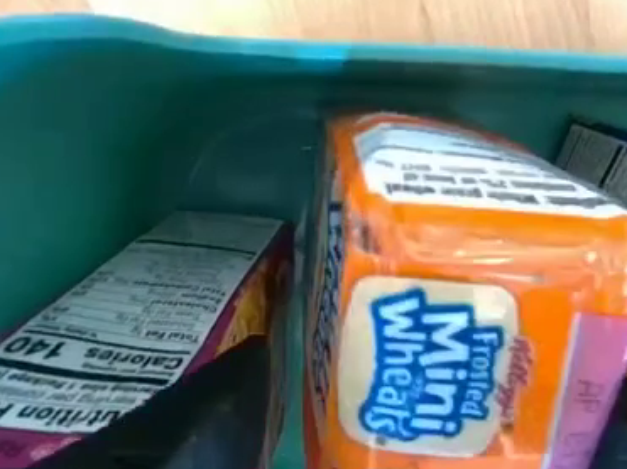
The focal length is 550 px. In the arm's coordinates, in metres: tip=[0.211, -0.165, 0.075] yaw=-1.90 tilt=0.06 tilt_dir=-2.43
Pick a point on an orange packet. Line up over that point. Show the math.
Orange packet: at (484, 269)
Spot straight below the gripper: (400, 361)
Offset right in the picture ≈ 0.003 m
Offset up in the picture ≈ 0.035 m
Picture right, in the arm's axes = (cos(yaw), sin(yaw)) = (cos(-1.90), sin(-1.90)) = (-0.323, -0.946)
Picture up, in the arm's axes = (-sin(yaw), cos(yaw)) = (0.946, -0.323)
Move = offset right × picture right + offset up × picture up = 0.003 × (-0.323, -0.946) + 0.035 × (0.946, -0.323) = (0.032, -0.014) m
Target = tip + move = (0.211, -0.165) + (0.032, -0.014) = (0.243, -0.179) m
Distance to move = √(0.032² + (-0.014)²) = 0.035 m
Lined up already (within 0.02 m)? 0.035 ≥ 0.02, so no
